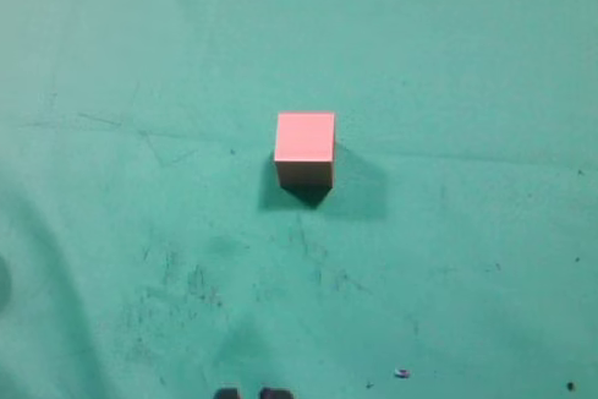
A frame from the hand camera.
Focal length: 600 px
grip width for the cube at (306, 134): 3.1 cm
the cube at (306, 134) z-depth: 32.3 cm
